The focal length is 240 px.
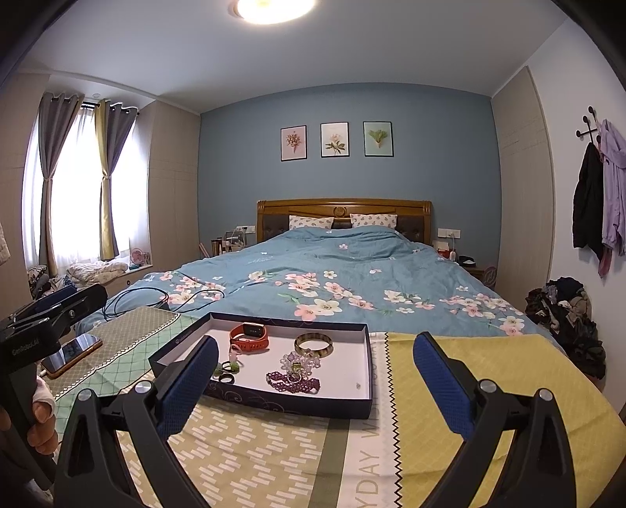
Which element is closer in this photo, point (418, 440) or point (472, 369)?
point (418, 440)

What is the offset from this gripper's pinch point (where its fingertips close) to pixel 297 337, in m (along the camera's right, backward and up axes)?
(-0.029, -0.262, -0.075)

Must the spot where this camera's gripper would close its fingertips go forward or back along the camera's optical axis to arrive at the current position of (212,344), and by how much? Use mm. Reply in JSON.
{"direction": "back", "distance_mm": 25}

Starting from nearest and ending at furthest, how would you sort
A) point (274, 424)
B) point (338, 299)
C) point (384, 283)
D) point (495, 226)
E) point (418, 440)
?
point (418, 440) < point (274, 424) < point (338, 299) < point (384, 283) < point (495, 226)

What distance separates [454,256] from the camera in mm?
2075

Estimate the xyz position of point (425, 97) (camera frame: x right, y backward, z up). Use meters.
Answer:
(1.182, -1.864, 1.845)

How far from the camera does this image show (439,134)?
76.34 inches

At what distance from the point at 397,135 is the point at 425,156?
1.183 ft

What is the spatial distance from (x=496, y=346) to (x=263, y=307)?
582mm

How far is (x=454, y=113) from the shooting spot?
1.828m

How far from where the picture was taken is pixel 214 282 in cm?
111.5

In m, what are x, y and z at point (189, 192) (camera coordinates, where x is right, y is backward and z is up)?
(-1.570, -2.619, 0.981)

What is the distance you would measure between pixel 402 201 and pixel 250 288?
1.860 meters

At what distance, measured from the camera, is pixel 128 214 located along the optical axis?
6.788 feet

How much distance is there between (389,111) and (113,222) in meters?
3.124

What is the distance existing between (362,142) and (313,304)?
2.092 m

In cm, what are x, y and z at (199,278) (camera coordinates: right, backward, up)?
(-59.0, -113.4, -3.9)

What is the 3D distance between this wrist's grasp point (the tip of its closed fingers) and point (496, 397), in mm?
96

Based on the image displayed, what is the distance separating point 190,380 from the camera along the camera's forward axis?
0.259 feet

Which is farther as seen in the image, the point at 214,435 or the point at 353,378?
the point at 353,378

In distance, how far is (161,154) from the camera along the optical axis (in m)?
2.046

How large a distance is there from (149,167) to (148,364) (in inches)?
99.83

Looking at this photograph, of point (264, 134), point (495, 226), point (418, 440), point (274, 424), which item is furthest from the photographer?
point (264, 134)

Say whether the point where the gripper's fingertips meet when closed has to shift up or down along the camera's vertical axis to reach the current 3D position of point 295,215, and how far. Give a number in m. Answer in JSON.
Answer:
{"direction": "up", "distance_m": 0.605}

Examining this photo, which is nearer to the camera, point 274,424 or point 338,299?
point 274,424

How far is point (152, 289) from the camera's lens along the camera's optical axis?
2.908 feet

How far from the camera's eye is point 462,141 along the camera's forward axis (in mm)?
1887
